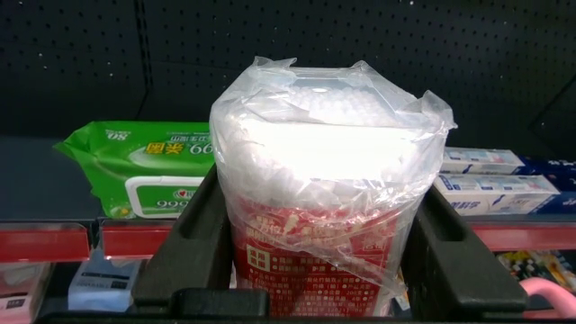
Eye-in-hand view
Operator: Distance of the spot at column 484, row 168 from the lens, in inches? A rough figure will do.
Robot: About 16 inches.
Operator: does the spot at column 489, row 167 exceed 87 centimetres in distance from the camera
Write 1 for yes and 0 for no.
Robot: 0
